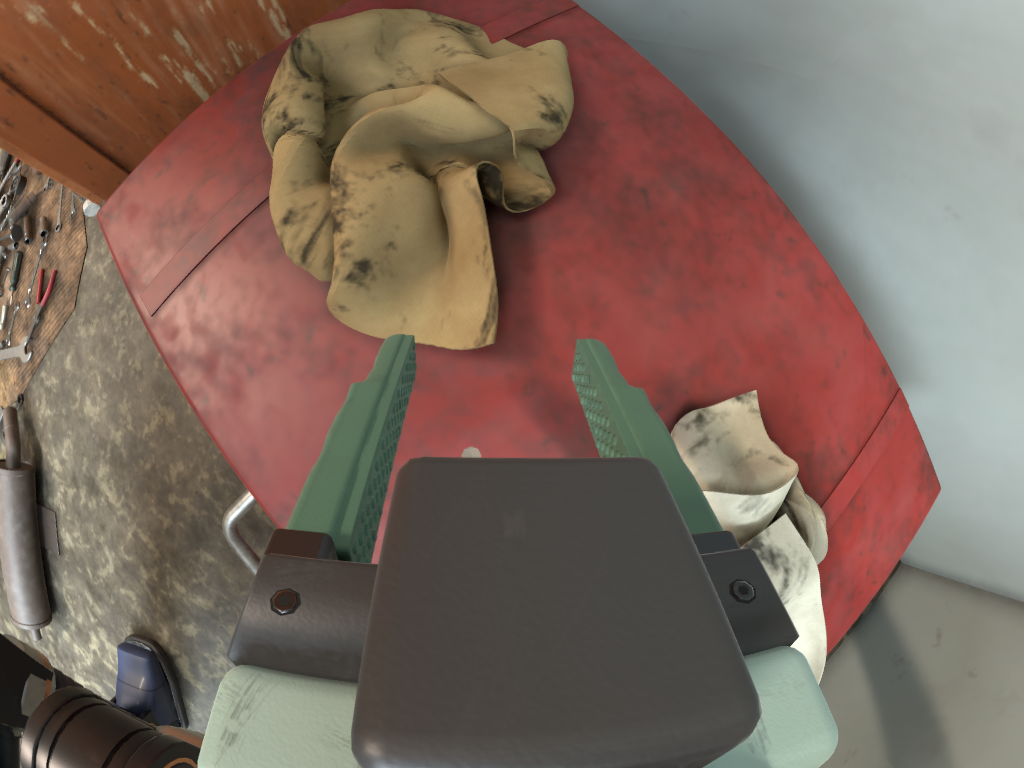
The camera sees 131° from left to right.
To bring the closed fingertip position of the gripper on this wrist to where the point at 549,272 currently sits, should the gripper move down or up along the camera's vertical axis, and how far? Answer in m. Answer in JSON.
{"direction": "up", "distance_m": 0.050}

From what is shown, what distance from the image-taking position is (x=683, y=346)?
0.242 metres

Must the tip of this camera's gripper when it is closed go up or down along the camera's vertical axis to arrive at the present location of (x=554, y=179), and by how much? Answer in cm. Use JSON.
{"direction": "up", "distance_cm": 10.8}

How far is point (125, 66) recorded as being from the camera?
233 mm

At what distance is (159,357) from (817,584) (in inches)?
28.92

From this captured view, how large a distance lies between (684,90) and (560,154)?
279 millimetres

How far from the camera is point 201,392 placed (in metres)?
0.219

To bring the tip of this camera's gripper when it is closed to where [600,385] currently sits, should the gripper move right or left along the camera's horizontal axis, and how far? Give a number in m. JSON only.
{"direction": "right", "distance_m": 0.033}

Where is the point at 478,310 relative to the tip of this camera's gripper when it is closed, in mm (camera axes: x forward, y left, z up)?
(47, 10, 25)

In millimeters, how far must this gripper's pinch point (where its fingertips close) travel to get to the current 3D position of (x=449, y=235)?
93

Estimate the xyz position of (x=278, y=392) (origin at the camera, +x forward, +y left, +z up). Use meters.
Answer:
(0.223, 0.128, -0.005)

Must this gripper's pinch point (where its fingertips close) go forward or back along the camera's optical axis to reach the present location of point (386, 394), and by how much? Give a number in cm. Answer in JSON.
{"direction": "back", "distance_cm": 4.5}

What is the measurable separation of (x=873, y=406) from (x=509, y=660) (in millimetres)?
347

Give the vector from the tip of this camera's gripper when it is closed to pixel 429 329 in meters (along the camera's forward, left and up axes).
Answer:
(0.058, 0.036, 0.017)

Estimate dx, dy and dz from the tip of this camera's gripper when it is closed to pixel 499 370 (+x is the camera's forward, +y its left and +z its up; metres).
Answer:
(0.065, 0.000, -0.003)

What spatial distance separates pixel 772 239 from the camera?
25.2 cm

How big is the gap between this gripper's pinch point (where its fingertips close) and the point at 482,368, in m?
0.065

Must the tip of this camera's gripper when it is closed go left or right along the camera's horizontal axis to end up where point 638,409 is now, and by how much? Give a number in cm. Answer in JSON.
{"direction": "right", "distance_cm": 4.2}

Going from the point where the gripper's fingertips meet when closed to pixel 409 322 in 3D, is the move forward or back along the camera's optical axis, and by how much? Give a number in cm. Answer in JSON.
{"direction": "forward", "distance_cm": 5.7}

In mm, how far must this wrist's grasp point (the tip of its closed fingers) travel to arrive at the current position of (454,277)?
70
